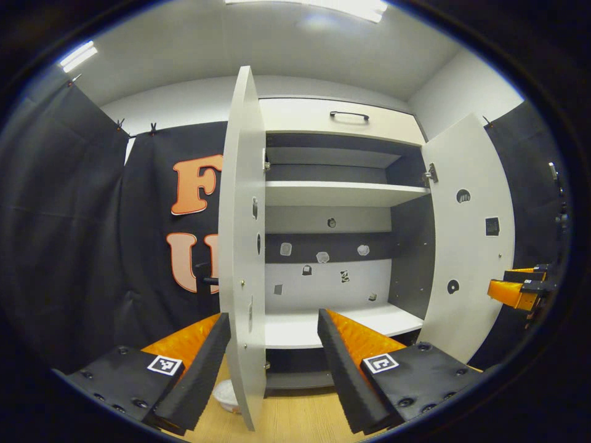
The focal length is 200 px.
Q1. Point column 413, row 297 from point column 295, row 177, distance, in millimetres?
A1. approx 637 mm

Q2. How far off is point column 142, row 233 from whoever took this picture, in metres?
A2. 0.746 m, roughly.

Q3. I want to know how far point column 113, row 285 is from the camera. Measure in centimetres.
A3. Close to 59.0 cm.

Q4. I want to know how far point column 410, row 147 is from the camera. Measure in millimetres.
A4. Point column 410, row 147 sits about 510 mm away.

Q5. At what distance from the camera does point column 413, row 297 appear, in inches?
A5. I'd say 19.9 in.

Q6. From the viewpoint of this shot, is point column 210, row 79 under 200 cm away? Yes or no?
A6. yes

